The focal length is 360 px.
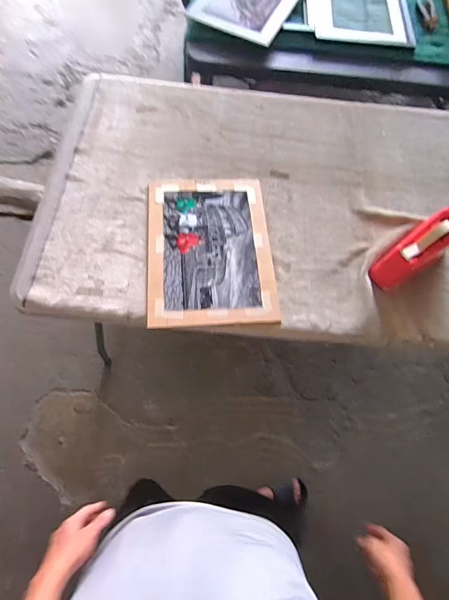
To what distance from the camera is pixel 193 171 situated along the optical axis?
2.923 feet

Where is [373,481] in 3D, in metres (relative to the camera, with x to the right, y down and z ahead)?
(0.558, 0.679, 1.355)

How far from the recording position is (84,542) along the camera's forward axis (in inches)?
20.31

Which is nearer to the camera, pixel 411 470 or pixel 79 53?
pixel 411 470

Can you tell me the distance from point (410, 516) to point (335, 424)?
1.333ft

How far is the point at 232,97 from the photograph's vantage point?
3.322 ft

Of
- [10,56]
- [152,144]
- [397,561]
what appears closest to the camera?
[397,561]

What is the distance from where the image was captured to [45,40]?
222.3 centimetres

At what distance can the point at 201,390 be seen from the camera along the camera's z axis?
4.721ft

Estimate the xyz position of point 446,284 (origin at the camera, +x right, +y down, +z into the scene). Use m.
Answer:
(0.500, -0.035, 0.811)

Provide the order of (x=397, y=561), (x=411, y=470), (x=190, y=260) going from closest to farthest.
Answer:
(x=397, y=561), (x=190, y=260), (x=411, y=470)

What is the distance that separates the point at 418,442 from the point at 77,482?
50.40 inches

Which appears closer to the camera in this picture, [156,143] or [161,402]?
[156,143]

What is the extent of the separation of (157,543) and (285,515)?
3.378 feet

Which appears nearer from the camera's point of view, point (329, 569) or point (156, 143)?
point (156, 143)

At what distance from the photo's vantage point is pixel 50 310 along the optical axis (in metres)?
0.708

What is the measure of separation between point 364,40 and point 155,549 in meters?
1.416

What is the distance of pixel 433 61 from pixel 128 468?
171.2 centimetres

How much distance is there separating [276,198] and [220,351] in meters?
0.764

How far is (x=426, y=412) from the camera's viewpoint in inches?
55.24

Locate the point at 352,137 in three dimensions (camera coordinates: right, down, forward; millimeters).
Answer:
(355, -450, 990)

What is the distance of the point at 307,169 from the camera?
911 mm

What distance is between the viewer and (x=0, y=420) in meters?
1.336
